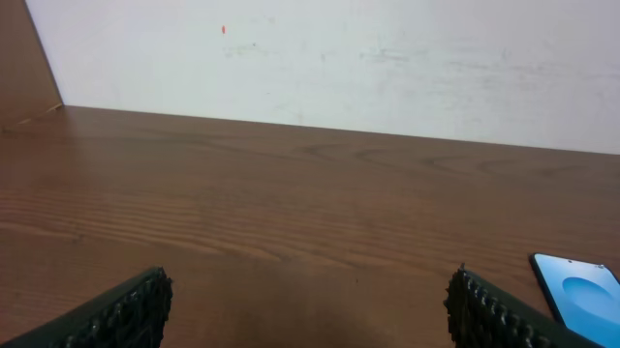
<question>if the hand moves 4 inches straight ahead, does it still fall short of the phone at 579,285</question>
<answer>Yes</answer>
<question>how much do we translate the arm in the plane normal to the approach direction to target the phone at 579,285</question>
<answer>10.3 inches right / 6.3 inches down</answer>
